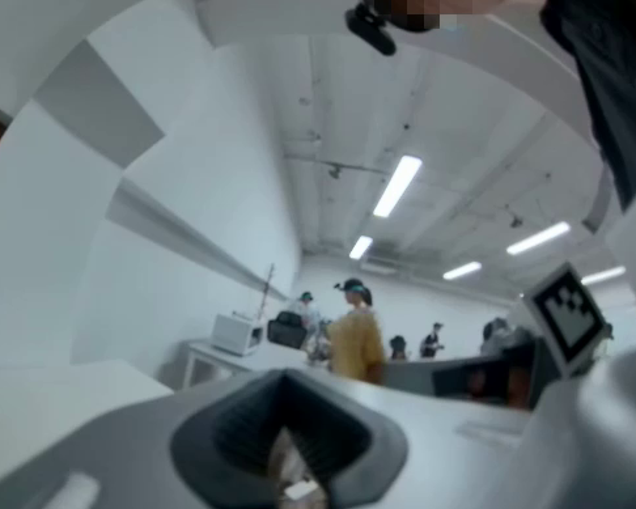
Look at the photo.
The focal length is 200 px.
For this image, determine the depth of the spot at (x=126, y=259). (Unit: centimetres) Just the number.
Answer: 65.6
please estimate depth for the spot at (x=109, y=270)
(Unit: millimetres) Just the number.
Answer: 564
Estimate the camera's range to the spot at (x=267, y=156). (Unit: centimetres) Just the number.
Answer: 188.9
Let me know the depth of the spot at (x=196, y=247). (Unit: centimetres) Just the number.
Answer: 122.6
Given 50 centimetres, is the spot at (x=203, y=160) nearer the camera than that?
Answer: No.
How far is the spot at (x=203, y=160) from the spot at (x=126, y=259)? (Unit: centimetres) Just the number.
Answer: 66.5
